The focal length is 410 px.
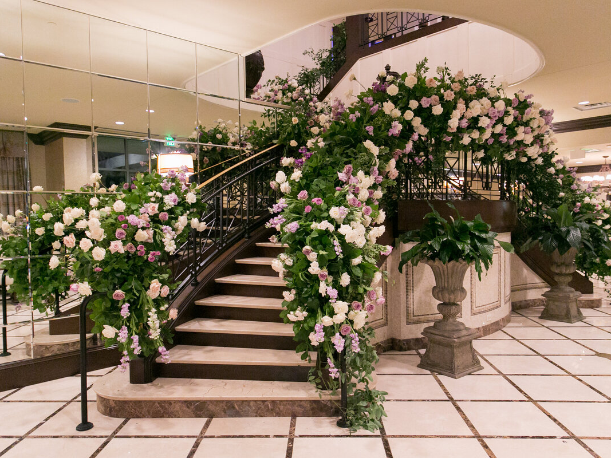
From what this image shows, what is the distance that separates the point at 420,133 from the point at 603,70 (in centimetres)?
387

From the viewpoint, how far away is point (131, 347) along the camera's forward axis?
303 cm

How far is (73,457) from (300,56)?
11273 mm

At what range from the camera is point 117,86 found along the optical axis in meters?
4.48

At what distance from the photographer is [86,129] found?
4.23m

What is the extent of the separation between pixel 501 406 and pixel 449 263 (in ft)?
4.13

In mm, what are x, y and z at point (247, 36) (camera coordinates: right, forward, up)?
(-728, 5142, 2391)

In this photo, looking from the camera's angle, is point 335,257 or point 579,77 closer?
point 335,257

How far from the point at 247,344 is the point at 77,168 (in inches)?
97.5

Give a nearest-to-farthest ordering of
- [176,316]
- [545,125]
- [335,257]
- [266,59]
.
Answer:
1. [335,257]
2. [176,316]
3. [545,125]
4. [266,59]

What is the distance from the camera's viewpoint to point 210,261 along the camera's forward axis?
454cm

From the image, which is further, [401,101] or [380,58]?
[380,58]

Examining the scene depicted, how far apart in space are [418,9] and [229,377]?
13.5 feet

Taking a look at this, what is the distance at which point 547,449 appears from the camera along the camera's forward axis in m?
2.61

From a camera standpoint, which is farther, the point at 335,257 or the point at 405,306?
the point at 405,306

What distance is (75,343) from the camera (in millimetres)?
4069

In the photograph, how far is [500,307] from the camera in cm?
534

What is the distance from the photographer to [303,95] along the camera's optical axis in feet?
22.3

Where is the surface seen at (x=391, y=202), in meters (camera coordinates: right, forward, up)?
(0.90, 4.32, 0.28)

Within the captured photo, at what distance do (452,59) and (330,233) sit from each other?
577 cm

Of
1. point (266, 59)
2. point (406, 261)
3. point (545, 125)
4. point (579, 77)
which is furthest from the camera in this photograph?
point (266, 59)

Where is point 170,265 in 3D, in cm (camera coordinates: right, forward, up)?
(-162, 492, -43)

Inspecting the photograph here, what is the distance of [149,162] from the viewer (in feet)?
15.6
